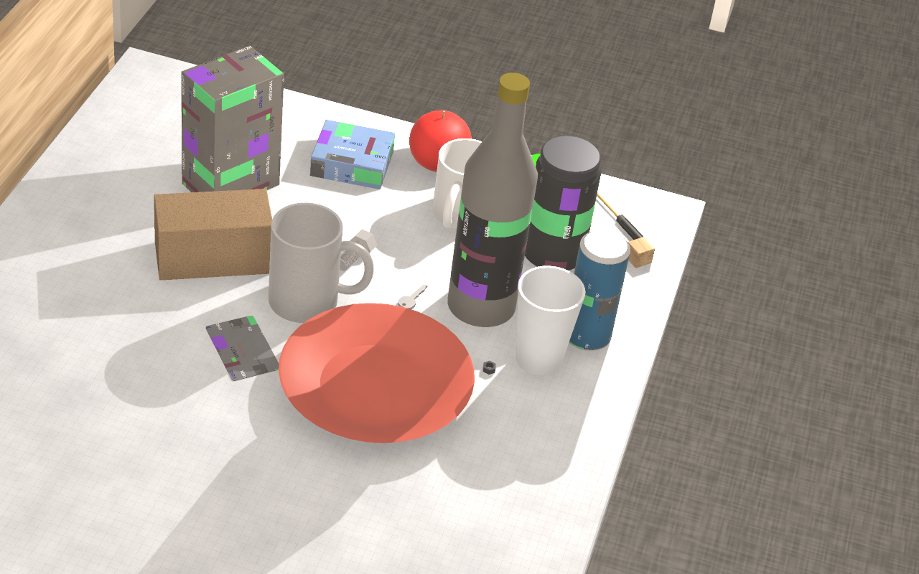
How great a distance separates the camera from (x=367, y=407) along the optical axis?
1820 millimetres

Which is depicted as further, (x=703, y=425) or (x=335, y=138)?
(x=703, y=425)

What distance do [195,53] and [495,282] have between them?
1565mm

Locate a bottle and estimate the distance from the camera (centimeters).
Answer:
[495,215], 182.5 centimeters

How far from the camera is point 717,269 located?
299.3 cm

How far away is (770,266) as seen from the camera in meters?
3.012

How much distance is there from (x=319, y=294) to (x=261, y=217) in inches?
4.37

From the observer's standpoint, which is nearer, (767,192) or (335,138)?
(335,138)

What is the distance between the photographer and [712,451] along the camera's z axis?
2680mm

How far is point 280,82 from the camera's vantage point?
1.971 meters

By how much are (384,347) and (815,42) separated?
1.906 metres

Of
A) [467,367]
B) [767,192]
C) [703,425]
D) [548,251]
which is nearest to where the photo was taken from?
[467,367]

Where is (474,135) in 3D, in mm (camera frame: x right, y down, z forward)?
(26, -273, 3199)

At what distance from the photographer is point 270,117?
199.3 cm

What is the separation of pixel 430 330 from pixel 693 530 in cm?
82.3

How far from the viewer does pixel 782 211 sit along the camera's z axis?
3.126 metres

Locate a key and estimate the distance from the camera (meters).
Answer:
(411, 299), 1.947 meters

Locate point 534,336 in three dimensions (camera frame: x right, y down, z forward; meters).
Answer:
(0.078, 0.052, 1.842)

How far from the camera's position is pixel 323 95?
3.240 m
